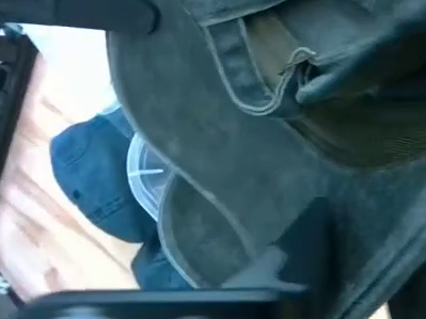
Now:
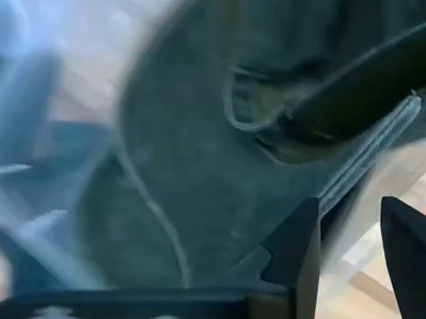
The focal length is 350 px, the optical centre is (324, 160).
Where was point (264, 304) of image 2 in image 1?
on the gripper
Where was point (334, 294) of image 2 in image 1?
out of view
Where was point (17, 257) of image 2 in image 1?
[148, 280]
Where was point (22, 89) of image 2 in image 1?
hidden
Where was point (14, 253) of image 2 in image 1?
[146, 277]
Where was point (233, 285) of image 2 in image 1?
on the gripper
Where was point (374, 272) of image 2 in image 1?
out of view
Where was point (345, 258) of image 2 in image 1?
out of view
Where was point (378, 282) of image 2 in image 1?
out of view
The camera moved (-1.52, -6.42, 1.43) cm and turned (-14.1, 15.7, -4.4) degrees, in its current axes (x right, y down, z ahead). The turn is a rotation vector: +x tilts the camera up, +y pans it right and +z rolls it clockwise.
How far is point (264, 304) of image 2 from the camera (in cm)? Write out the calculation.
In image 1: it moves with the camera, so can't triangulate
Estimated depth ≈ 4.2 cm
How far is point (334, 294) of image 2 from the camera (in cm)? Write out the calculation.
In image 1: out of view, so can't triangulate
Estimated depth ≈ 32.8 cm
